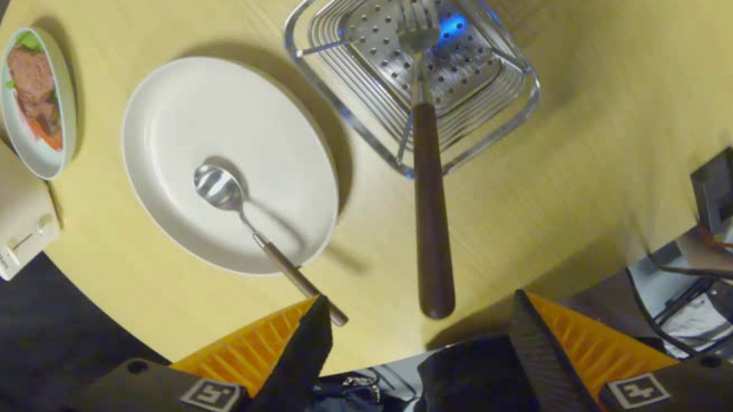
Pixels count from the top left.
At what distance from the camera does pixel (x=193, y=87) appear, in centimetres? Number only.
24.3
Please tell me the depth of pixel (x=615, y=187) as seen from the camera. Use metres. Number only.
0.233
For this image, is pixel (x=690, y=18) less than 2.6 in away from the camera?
no
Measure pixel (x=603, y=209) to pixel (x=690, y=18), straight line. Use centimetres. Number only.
19.3
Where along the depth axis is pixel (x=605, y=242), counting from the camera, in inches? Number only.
10.2
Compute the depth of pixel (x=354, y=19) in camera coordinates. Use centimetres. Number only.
20.8
